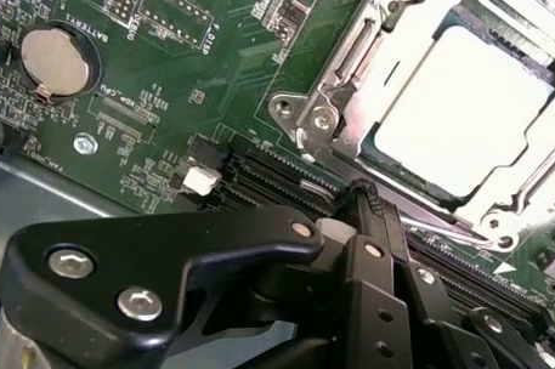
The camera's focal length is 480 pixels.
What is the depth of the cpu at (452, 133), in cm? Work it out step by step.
Physical size ≈ 4.4 cm
Opposite edges: (422, 178), (506, 55)
Size in the image = √((506 − 422)² + (178 − 55)²) = 149 px
Depth = focal length × physical size / size in the image = 480 × 4.4 / 149 = 14.2 cm
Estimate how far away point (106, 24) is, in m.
0.145
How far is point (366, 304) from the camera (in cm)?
9.6
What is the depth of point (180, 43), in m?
0.147
